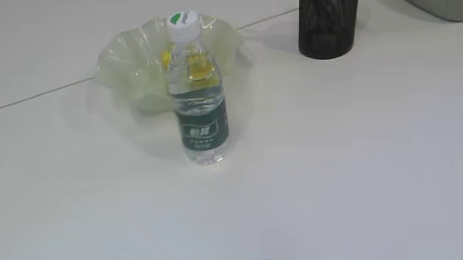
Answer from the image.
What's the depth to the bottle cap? About 41.4 centimetres.
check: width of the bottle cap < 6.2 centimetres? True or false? True.
